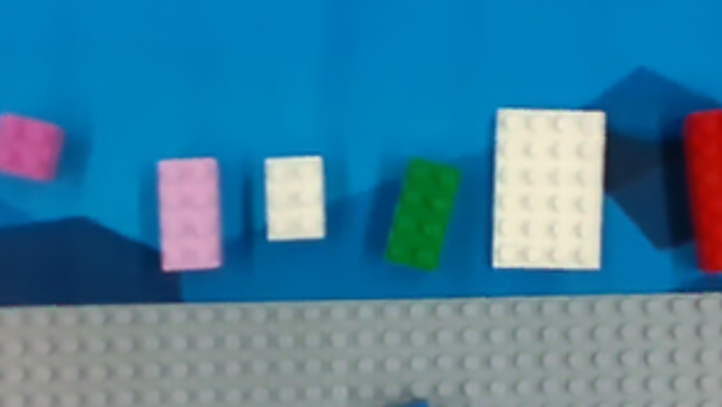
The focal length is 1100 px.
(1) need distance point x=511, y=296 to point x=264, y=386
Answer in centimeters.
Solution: around 8.0 centimeters
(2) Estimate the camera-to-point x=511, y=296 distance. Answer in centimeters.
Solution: around 33.7 centimeters
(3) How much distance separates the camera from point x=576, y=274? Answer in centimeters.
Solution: around 33.6 centimeters
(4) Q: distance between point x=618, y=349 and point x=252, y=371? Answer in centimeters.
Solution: around 11.2 centimeters
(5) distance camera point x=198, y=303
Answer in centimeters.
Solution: around 33.7 centimeters
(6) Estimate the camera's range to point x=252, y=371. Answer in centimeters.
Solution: around 33.6 centimeters
